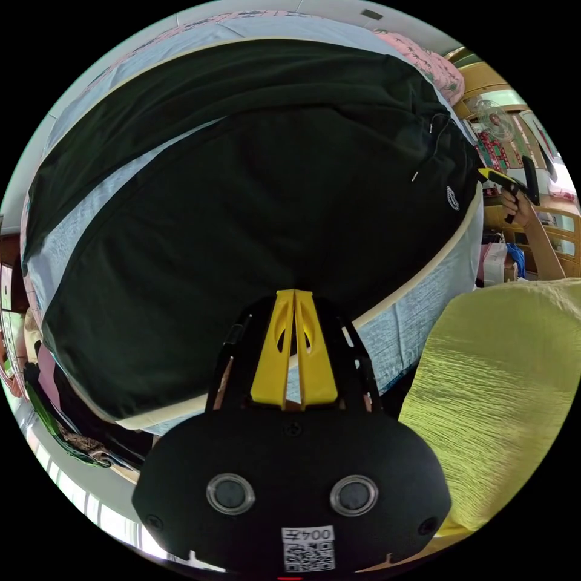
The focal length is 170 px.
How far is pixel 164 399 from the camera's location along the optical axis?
0.218 metres

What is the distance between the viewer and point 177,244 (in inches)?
7.12

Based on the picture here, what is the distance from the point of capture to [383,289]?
254 millimetres

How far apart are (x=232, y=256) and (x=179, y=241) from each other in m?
0.074

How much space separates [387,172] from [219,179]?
0.261 metres

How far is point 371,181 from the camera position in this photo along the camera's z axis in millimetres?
212

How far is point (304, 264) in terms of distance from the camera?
0.728 feet

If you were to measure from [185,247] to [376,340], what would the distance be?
0.326 metres

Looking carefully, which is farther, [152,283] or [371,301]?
[371,301]

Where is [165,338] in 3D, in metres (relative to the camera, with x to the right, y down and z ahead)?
(-0.186, 0.060, 0.200)

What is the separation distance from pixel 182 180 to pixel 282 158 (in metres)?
0.136

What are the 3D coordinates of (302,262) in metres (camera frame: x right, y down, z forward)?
(0.011, -0.045, 0.220)

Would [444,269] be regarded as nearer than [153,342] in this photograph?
No

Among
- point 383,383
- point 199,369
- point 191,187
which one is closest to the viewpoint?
point 191,187

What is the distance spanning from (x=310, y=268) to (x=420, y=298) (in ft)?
0.766

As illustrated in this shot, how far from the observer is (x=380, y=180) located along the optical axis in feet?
0.703

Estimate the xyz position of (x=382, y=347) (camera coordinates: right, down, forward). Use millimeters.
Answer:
(164, 95, 281)

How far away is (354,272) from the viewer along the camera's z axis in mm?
238

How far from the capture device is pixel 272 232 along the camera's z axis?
0.204 metres

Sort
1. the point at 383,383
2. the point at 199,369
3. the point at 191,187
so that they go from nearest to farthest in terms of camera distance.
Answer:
1. the point at 191,187
2. the point at 199,369
3. the point at 383,383

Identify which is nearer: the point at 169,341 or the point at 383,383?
the point at 169,341

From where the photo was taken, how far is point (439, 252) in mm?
269

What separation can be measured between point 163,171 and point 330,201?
23.8 centimetres
